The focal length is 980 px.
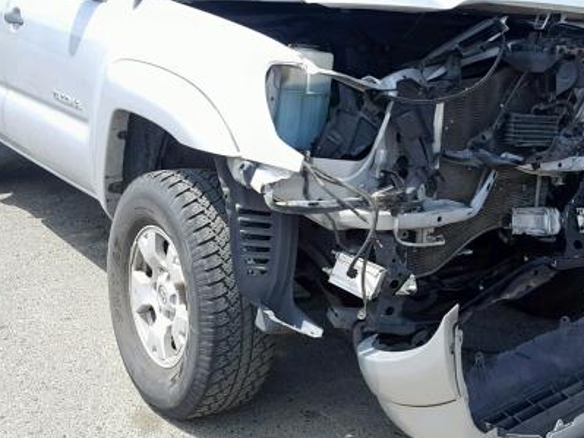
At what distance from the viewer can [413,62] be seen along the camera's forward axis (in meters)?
3.53

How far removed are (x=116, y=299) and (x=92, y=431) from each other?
549mm

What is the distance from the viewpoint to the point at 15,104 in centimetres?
497

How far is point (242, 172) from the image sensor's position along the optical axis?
3.14 metres

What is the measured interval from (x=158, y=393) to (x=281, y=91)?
1.24 metres

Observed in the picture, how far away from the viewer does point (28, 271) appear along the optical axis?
5.22m

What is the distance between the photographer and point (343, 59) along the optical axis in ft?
12.2

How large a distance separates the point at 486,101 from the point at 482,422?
3.65 ft

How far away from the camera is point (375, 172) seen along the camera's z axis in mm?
3185

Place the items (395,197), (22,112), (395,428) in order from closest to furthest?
1. (395,197)
2. (395,428)
3. (22,112)

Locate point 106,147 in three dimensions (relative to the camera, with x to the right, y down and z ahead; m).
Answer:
(-0.76, -0.29, 4.01)

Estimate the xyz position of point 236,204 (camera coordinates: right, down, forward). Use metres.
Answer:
(-0.19, -0.05, 3.28)

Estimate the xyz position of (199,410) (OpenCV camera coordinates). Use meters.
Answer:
(-0.33, 0.68, 3.54)

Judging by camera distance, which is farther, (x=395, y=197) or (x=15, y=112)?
(x=15, y=112)

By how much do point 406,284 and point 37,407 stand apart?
155 centimetres

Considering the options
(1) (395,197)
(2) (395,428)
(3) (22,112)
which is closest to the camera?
(1) (395,197)

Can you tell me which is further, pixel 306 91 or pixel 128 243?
pixel 128 243

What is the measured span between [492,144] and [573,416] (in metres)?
0.99

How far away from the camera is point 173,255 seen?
11.9ft

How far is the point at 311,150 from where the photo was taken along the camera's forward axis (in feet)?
10.6

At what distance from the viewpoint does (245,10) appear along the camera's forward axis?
3.88 m

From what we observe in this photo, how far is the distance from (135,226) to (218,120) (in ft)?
2.56

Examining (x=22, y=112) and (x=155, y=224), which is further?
(x=22, y=112)
